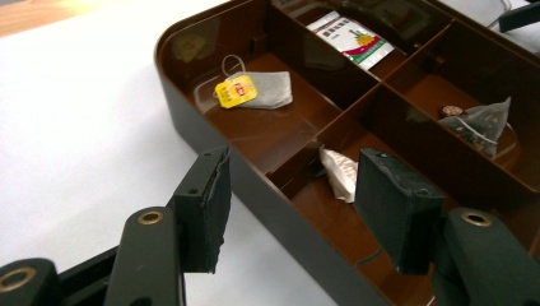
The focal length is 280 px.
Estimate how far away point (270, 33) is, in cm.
25.9
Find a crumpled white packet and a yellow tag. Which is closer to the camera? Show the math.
Crumpled white packet: at (338, 174), depth ≈ 18.2 cm
Yellow tag: at (233, 91), depth ≈ 23.3 cm
Compare the depths: 18.2 < 23.3
Closer to the camera: crumpled white packet
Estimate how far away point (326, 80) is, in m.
0.239
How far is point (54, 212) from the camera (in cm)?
17.9
